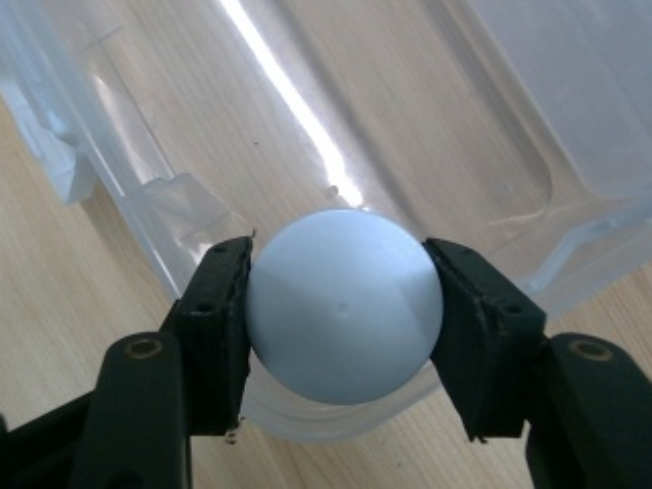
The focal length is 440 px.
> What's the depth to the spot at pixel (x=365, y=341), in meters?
around 0.084 m
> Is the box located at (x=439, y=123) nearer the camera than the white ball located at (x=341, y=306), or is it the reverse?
the white ball
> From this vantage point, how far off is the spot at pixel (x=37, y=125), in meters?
around 0.174 m
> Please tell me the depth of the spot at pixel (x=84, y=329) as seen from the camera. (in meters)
around 0.228 m
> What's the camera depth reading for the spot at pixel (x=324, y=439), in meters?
around 0.229 m
